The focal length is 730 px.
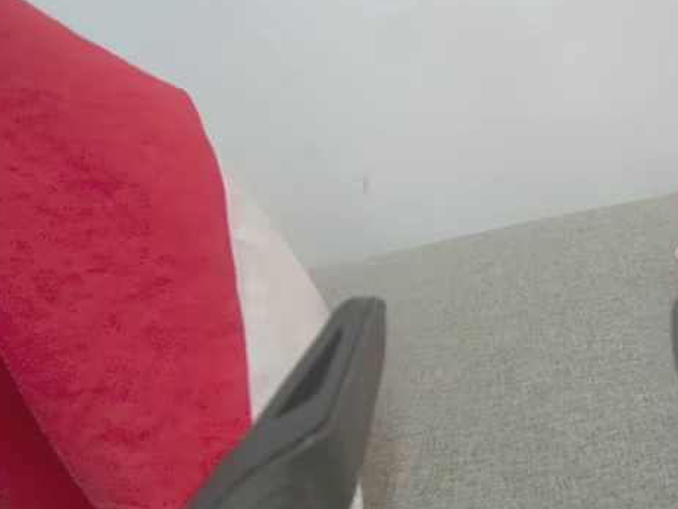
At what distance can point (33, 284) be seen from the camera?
8.68 inches

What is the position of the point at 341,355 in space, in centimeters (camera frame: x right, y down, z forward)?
(0.0, 1.3, 10.0)

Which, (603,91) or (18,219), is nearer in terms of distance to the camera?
(18,219)

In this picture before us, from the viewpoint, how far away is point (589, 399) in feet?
0.85

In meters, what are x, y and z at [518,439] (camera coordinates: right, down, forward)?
(0.063, 0.067, 0.255)

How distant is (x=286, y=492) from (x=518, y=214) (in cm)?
54.3

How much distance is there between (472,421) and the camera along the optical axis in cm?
27.3

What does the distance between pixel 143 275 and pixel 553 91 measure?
0.41m

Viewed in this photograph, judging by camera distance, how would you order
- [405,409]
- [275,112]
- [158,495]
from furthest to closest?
[275,112] → [405,409] → [158,495]

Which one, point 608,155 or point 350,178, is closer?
point 608,155

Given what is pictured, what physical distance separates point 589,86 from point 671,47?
0.07m

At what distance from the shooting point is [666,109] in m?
0.53

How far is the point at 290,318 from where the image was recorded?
0.24 m

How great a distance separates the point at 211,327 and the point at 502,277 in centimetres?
18.6

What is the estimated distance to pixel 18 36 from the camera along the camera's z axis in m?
0.23

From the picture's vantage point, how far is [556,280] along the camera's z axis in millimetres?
350

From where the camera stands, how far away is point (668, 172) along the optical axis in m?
0.55

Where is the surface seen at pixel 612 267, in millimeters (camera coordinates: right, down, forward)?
(134, 5, 343)

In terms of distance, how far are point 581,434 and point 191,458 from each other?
12.7 centimetres

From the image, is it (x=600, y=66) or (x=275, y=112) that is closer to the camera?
(x=600, y=66)

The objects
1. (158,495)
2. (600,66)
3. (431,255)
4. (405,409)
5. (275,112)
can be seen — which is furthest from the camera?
(275,112)

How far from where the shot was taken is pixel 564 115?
0.56 metres

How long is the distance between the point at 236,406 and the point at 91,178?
0.247 feet
